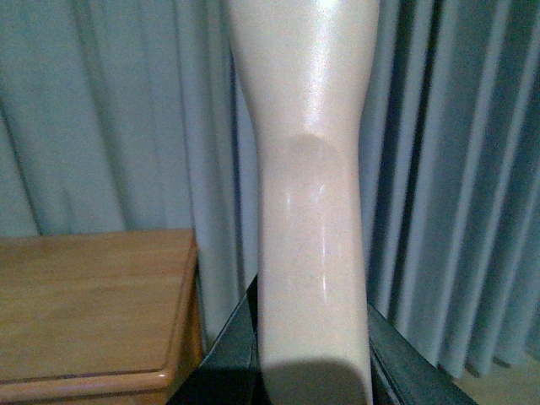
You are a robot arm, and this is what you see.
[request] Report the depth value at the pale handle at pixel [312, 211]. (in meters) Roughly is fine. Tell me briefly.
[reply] Depth: 0.07 metres.
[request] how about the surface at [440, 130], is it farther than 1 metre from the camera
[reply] no
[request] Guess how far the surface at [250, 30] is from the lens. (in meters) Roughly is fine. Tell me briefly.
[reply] Approximately 0.09 metres.
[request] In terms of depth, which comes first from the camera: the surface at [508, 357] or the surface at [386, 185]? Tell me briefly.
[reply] The surface at [386, 185], I think.
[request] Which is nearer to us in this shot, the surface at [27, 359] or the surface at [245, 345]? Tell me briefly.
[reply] The surface at [245, 345] is closest.
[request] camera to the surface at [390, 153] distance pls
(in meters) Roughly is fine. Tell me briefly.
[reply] 0.72 metres or so.
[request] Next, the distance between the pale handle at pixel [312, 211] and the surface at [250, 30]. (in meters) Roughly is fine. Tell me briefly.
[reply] 0.05 metres or so.
